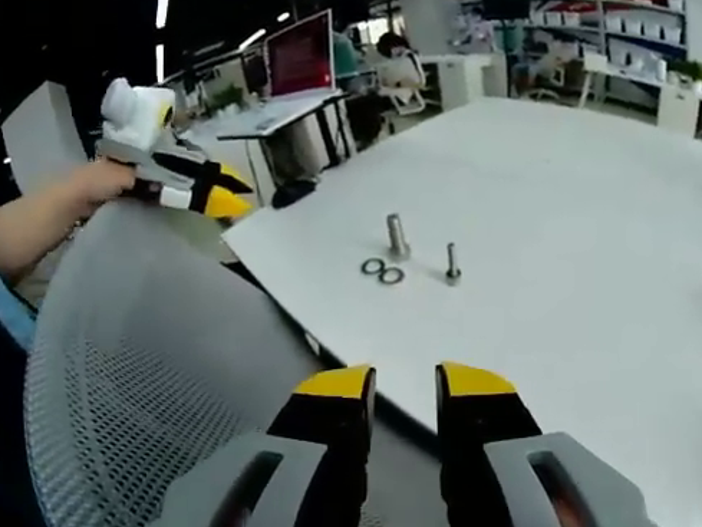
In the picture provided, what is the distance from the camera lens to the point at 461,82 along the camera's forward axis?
2988 millimetres

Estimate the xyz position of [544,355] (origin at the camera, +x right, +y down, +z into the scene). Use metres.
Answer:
(0.193, 0.101, 0.256)

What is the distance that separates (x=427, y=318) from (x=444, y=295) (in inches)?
1.60

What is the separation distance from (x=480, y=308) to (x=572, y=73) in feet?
16.06

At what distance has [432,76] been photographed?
3.27 metres

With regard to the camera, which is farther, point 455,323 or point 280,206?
point 280,206

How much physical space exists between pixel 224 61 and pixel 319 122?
5.31 meters

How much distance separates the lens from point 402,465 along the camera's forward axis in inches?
8.82

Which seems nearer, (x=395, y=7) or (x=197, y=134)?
(x=197, y=134)

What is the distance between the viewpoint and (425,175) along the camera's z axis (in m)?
0.61

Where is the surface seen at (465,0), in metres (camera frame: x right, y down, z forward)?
(1.919, -4.734, 3.654)

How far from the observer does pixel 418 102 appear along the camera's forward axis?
8.019 feet

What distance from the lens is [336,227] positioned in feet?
1.80

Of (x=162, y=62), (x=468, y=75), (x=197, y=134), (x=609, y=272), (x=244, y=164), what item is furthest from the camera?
(x=162, y=62)

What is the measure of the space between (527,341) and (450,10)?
20.205ft

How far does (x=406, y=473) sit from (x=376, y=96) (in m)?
2.82

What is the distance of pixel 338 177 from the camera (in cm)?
72.1

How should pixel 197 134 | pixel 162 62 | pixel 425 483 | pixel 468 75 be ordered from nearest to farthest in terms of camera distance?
pixel 425 483 < pixel 197 134 < pixel 468 75 < pixel 162 62

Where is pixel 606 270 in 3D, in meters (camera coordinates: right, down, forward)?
(0.331, 0.020, 0.295)

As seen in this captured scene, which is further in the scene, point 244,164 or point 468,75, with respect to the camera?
point 468,75

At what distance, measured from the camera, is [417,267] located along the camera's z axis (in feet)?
1.35

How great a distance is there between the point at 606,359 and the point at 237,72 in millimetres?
6115

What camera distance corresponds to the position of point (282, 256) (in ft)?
1.71
